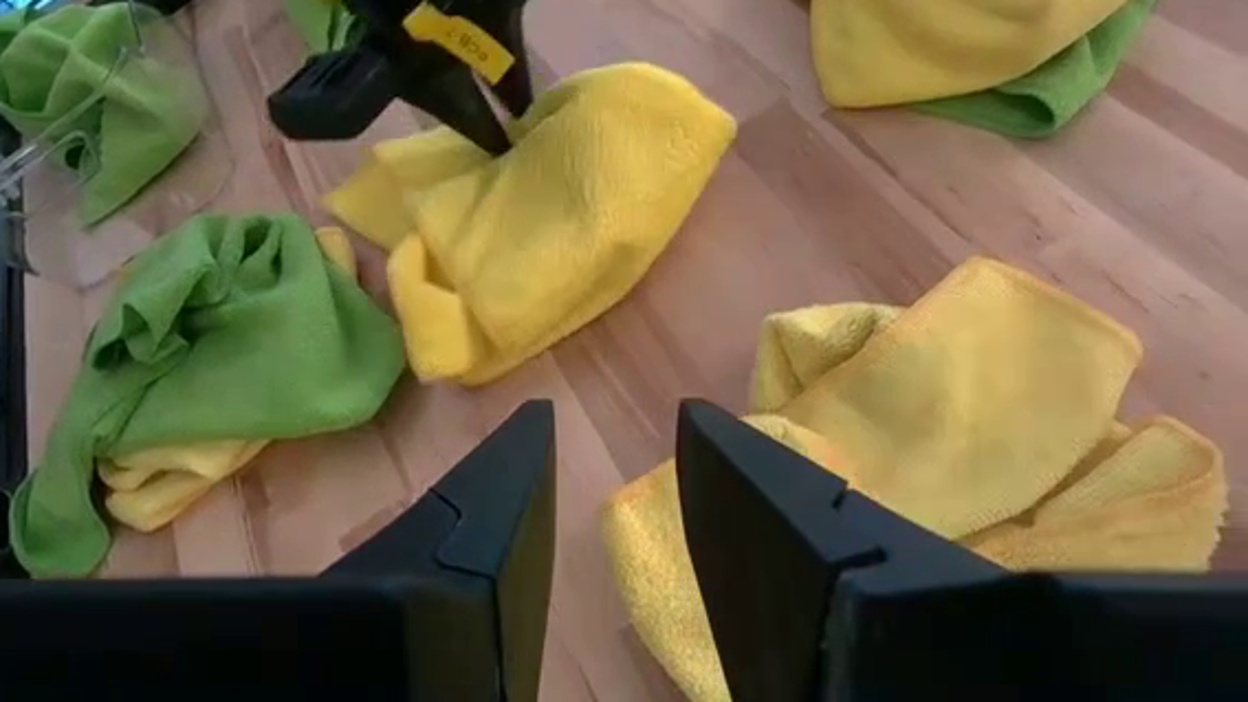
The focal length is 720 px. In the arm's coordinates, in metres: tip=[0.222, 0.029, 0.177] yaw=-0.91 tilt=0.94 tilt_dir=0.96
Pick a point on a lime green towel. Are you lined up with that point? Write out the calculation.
Lime green towel: at (1020, 108)
Going straight down, the gripper lands at: (781, 598)
Gap right in the image ≈ 0.132 m
Gap up in the image ≈ 0.195 m
Image right, in the arm's axes = (cos(yaw), sin(yaw)) = (cos(-0.91), sin(-0.91)) = (0.614, -0.790)
Image up, in the arm's axes = (-sin(yaw), cos(yaw)) = (0.790, 0.614)
Move = gap right × image right + gap up × image up = 0.132 × (0.614, -0.790) + 0.195 × (0.790, 0.614) = (0.235, 0.015) m
New position = tip + move = (0.222, 0.029) + (0.235, 0.015) = (0.457, 0.044) m
Length of the move = √(0.235² + 0.015²) = 0.235 m
Lined up (within 0.02 m)? 0.235 ≥ 0.02, so no
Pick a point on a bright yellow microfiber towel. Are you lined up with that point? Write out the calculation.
Bright yellow microfiber towel: at (527, 232)
Going straight down, the gripper lands at: (781, 598)
Gap right in the image ≈ -0.083 m
Gap up in the image ≈ 0.152 m
Image right, in the arm's axes = (cos(yaw), sin(yaw)) = (cos(-0.91), sin(-0.91)) = (0.614, -0.790)
Image up, in the arm's axes = (-sin(yaw), cos(yaw)) = (0.790, 0.614)
Move = gap right × image right + gap up × image up = -0.083 × (0.614, -0.790) + 0.152 × (0.790, 0.614) = (0.069, 0.159) m
New position = tip + move = (0.222, 0.029) + (0.069, 0.159) = (0.291, 0.188) m
Length of the move = √(0.069² + 0.159²) = 0.173 m
Lined up (within 0.02 m)? 0.173 ≥ 0.02, so no
